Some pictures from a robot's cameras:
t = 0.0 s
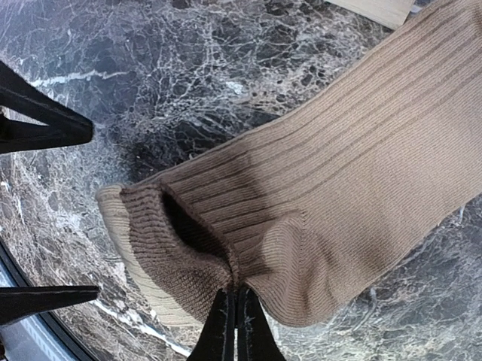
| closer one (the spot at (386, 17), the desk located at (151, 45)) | The spot at (386, 17). |
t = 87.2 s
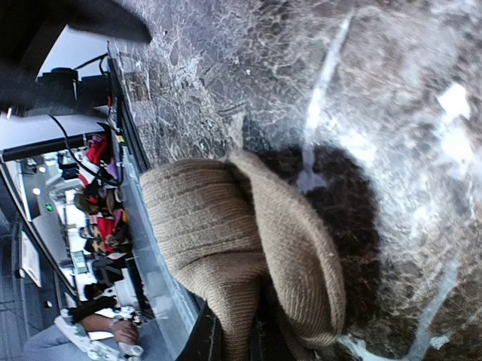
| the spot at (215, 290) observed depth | 0.07 meters. |
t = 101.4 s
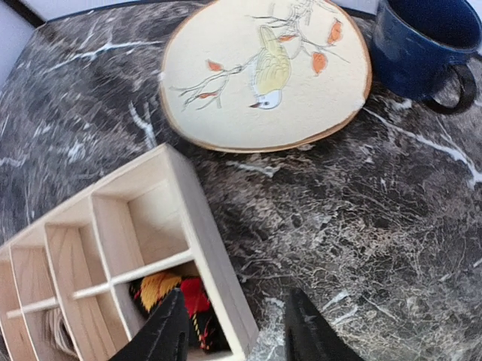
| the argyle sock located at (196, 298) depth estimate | 0.16 meters. |
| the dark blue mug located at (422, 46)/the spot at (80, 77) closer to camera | The dark blue mug located at (422, 46). |
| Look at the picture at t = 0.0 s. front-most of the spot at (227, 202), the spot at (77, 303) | The spot at (77, 303). |
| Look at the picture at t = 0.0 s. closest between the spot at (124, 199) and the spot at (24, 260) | The spot at (124, 199). |
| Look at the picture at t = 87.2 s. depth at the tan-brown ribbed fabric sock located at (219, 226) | 0.08 meters. |
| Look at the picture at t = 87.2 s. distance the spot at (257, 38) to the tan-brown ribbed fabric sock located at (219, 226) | 0.06 meters. |
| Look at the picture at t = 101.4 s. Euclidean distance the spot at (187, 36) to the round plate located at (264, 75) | 0.10 meters. |
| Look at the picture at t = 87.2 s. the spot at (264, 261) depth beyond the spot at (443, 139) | 0.04 meters. |
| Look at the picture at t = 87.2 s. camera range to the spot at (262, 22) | 0.08 meters. |
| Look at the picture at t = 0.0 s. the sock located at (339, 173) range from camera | 0.10 meters. |
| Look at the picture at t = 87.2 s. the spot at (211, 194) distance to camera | 0.09 meters. |
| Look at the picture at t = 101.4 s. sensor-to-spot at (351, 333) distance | 0.17 meters. |
